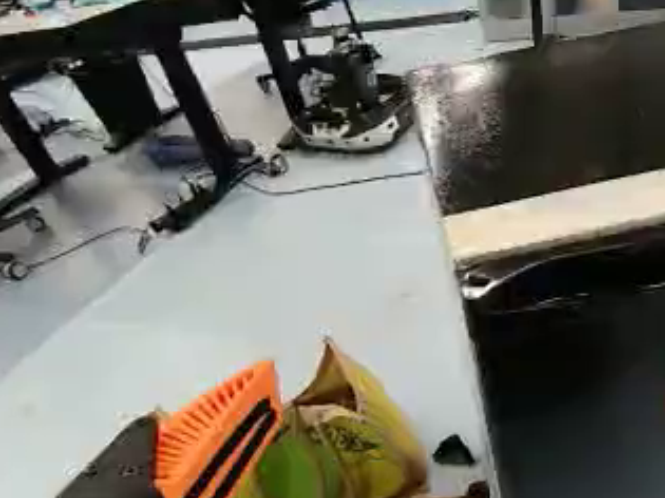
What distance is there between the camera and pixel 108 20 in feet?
5.58

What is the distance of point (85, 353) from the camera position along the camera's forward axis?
5.596ft

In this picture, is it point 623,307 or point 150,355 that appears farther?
point 150,355

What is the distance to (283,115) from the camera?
9.781 ft

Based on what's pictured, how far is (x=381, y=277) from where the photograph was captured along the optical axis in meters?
1.57

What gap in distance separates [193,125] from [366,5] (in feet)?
10.96

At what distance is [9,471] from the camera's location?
1.40 meters

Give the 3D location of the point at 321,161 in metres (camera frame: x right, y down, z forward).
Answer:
(-0.034, -0.394, 2.389)

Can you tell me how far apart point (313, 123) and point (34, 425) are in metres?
1.56

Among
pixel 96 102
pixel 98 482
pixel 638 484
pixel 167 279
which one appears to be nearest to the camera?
pixel 98 482

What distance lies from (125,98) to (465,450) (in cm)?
299.0

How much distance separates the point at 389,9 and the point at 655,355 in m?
4.82

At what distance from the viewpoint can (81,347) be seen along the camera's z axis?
1.74 metres

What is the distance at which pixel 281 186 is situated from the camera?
2277 mm

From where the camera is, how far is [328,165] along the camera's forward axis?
2.33m

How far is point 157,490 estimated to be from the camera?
13.1cm

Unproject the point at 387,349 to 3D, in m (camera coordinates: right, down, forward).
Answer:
(0.143, 0.261, 1.315)

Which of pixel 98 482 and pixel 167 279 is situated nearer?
pixel 98 482

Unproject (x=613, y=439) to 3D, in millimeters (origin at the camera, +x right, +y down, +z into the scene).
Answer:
(202, 142, 329)

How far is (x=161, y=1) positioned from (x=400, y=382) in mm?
1418

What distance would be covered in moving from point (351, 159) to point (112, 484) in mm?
2247

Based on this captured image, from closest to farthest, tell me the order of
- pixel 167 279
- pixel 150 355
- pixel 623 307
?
1. pixel 623 307
2. pixel 150 355
3. pixel 167 279

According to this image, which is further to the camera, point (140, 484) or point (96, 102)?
point (96, 102)
